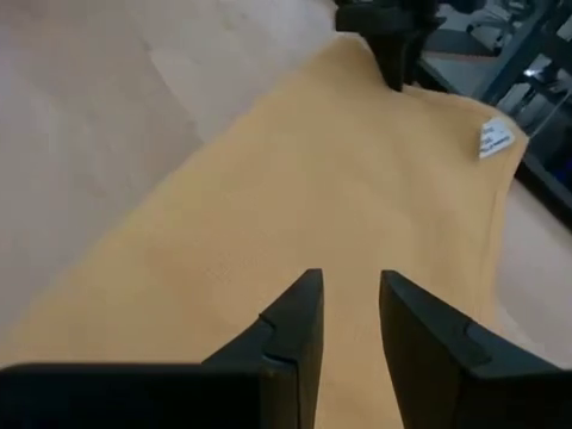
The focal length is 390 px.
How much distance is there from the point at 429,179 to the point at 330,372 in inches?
8.23

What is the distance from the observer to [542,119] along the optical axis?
2058 millimetres

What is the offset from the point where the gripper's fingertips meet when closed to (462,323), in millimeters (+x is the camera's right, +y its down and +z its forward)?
(14, 2, -37)

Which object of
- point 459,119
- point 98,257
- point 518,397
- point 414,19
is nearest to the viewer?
point 518,397

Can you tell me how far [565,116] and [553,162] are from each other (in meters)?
0.26

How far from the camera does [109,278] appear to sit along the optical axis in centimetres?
20.7

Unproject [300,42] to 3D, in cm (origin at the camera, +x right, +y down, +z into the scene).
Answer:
(1.8, -19.5, 43.7)

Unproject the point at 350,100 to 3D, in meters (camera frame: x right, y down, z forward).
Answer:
(0.065, -0.114, 0.383)

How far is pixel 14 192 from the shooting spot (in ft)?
0.73

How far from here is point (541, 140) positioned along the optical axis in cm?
214.1

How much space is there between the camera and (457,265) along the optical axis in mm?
287

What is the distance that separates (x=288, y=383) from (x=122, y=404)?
0.063 feet

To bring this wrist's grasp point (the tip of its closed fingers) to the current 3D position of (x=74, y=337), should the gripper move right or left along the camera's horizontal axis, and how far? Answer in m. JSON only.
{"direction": "left", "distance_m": 0.117}

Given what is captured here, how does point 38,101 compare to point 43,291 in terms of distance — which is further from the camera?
point 38,101

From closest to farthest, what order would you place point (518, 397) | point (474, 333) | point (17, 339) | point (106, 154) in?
point (518, 397), point (474, 333), point (17, 339), point (106, 154)

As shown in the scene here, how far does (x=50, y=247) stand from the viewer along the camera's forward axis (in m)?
0.21

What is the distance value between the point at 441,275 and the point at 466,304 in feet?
0.09

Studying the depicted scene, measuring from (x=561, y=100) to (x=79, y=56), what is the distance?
7.896 ft

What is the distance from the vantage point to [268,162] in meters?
0.30

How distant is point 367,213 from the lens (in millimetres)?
293

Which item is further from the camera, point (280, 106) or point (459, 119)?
point (459, 119)

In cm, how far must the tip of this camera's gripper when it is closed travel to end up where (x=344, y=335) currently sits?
12.8

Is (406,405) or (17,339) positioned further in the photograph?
(17,339)

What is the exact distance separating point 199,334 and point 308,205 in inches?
4.72

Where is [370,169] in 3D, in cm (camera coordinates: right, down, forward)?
(7.3, -3.8, 32.7)

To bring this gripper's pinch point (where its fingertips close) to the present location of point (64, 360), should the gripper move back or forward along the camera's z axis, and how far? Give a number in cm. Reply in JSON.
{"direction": "forward", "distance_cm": 7.0}

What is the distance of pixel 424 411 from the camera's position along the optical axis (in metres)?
0.07
